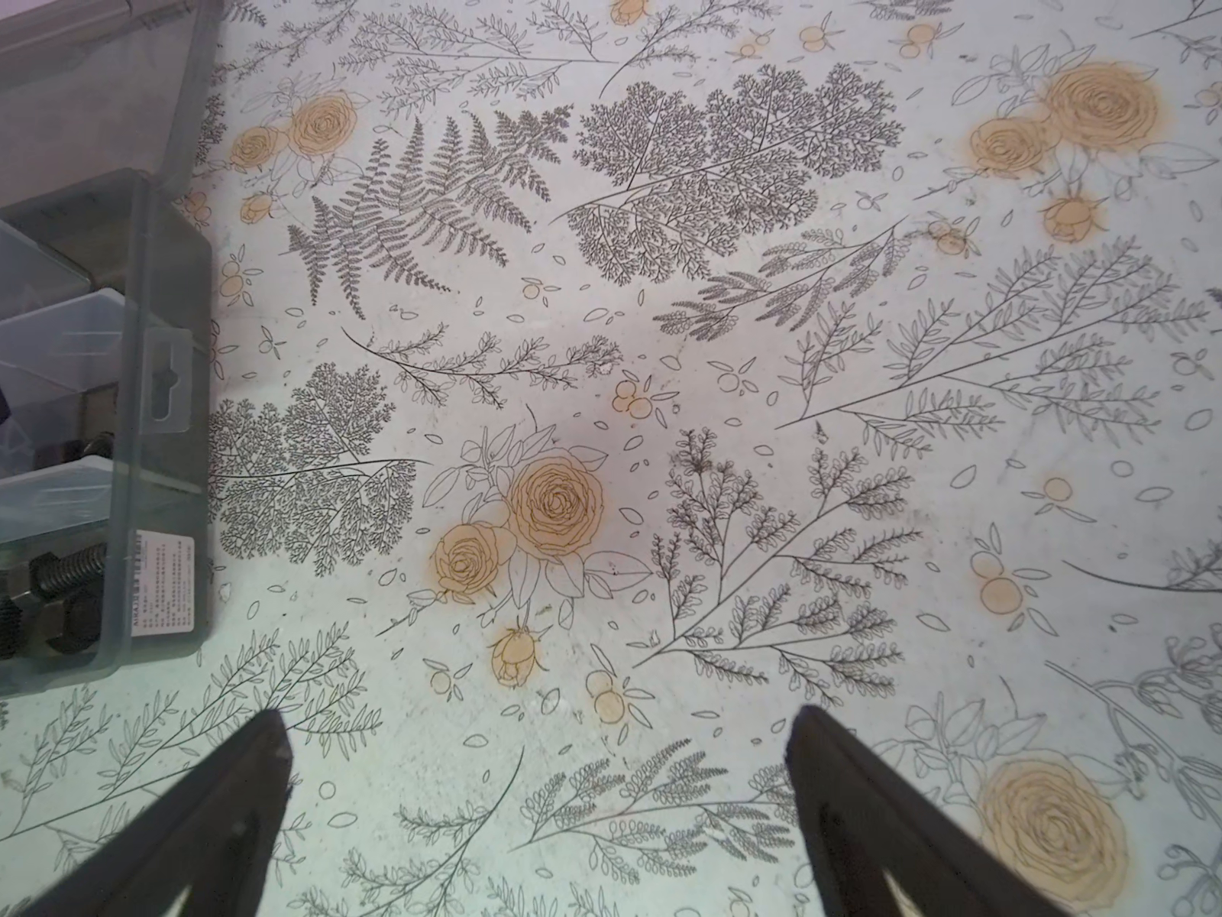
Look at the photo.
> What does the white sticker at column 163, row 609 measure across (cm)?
Approximately 2.2 cm
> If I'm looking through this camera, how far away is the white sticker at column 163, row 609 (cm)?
Approximately 19.0 cm
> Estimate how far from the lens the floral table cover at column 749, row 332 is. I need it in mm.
Approximately 214 mm
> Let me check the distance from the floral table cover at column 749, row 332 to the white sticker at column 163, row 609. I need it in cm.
Approximately 24.9 cm
